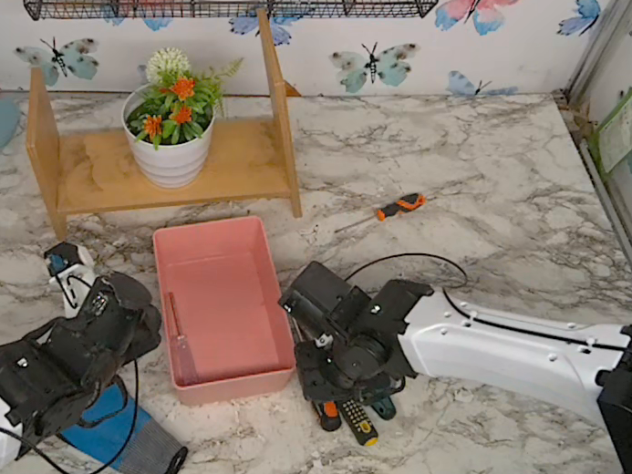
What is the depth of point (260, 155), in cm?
105.3
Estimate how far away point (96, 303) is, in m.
0.611
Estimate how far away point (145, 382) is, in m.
0.902
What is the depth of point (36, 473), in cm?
83.1
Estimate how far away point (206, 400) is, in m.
0.887
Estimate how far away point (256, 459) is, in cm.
84.1
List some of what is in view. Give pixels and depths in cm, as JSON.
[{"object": "white pot orange flowers", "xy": [170, 118], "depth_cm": 90.0}, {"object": "wooden desktop shelf", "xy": [85, 170], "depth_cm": 103.5}]
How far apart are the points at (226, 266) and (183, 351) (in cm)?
14.3
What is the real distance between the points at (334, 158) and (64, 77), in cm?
50.4
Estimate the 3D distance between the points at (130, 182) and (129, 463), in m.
0.388
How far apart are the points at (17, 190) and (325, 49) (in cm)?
56.8
